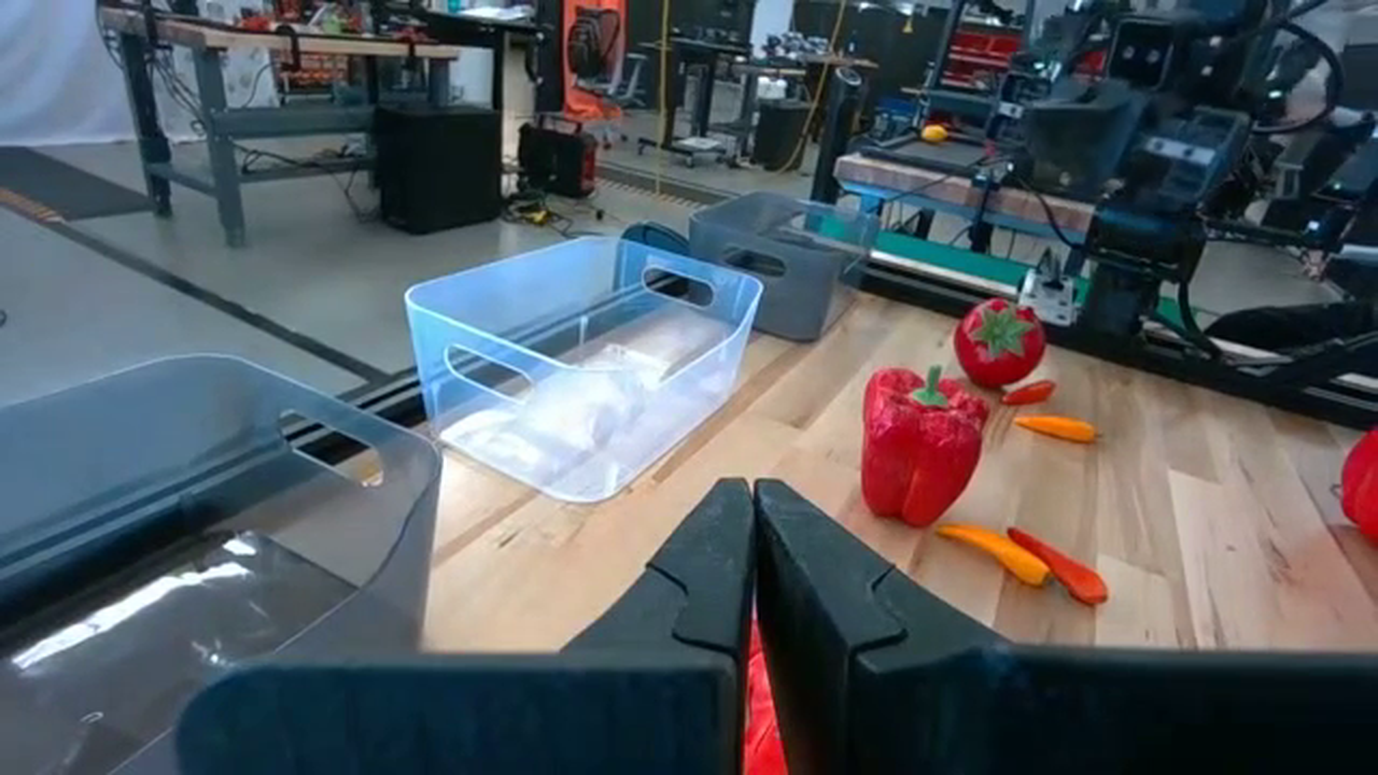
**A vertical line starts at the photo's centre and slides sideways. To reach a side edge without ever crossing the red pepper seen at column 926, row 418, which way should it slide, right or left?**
left

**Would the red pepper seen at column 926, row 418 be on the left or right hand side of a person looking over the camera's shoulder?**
right

